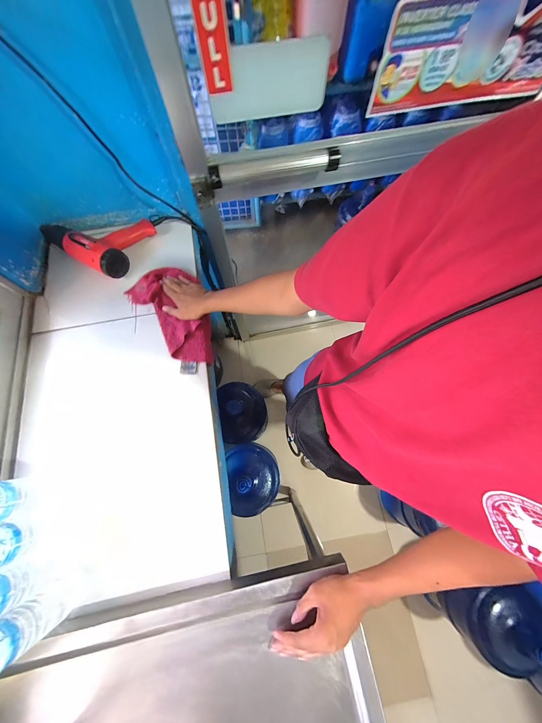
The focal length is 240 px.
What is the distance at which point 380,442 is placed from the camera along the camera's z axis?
1.081 feet

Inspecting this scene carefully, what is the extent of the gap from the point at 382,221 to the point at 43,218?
2.811ft

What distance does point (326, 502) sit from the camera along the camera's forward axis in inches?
48.43

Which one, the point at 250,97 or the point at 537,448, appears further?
the point at 250,97

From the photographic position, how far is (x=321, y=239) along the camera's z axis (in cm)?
172.3

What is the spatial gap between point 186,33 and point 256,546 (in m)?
2.07

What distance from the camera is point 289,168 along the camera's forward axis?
0.53 m

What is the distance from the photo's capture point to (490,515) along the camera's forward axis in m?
0.23

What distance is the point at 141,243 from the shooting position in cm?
65.3

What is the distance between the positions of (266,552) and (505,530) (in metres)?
1.17

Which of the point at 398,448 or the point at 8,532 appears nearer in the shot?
the point at 398,448

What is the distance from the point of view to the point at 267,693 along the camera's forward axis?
1.223 feet

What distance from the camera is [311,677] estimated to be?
0.38m

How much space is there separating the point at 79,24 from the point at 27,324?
22.31 inches

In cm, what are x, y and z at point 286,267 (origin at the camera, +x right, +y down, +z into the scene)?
(11.2, -66.5, 171.9)

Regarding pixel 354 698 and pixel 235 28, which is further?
pixel 235 28

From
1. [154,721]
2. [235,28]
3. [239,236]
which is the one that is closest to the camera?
[154,721]

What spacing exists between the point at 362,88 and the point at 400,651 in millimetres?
2491

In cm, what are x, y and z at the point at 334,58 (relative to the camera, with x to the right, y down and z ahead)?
(27.7, -132.1, 106.0)

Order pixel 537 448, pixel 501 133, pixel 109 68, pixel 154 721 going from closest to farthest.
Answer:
1. pixel 501 133
2. pixel 537 448
3. pixel 154 721
4. pixel 109 68

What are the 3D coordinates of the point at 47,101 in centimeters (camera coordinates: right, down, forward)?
(-40.9, -47.6, 44.5)

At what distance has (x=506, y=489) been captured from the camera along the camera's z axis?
0.20 m

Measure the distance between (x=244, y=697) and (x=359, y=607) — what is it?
0.22m
